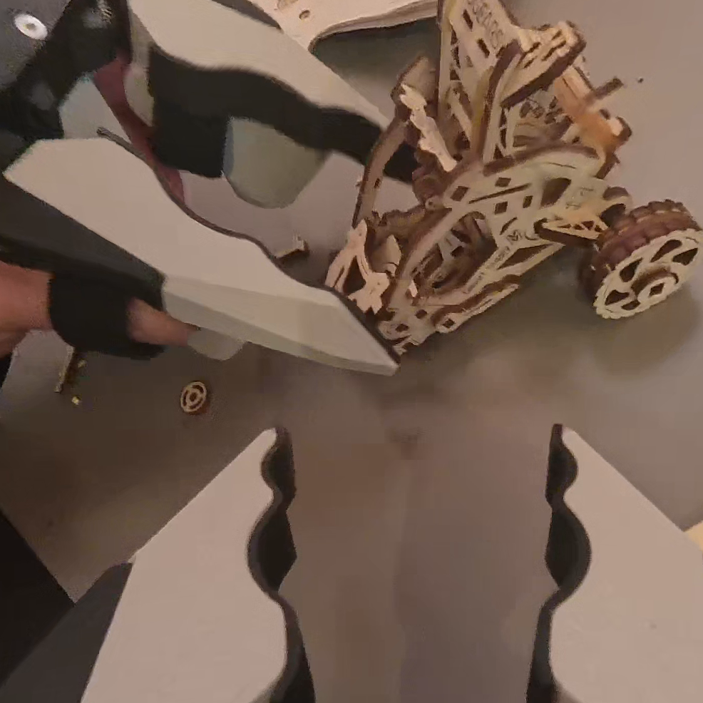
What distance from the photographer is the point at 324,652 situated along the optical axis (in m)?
0.167

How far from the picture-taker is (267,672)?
0.066 metres

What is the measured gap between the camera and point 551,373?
17.5 centimetres

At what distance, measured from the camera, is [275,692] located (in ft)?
0.208

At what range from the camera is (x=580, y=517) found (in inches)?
3.61

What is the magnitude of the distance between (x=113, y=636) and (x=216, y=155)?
7.07 inches

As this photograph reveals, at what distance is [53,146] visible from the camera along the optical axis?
163 millimetres

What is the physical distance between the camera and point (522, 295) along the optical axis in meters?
0.193

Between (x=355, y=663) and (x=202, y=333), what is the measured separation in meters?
0.115

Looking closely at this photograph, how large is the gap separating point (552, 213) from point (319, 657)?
148 mm

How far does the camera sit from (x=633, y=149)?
198mm

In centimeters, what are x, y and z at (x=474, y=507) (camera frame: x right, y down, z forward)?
(3.8, 4.9, 16.7)

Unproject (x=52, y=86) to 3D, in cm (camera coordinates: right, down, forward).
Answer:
(-7.4, -6.3, 17.8)

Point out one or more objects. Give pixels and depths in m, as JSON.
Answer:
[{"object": "model", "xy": [500, 194], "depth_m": 0.154}]
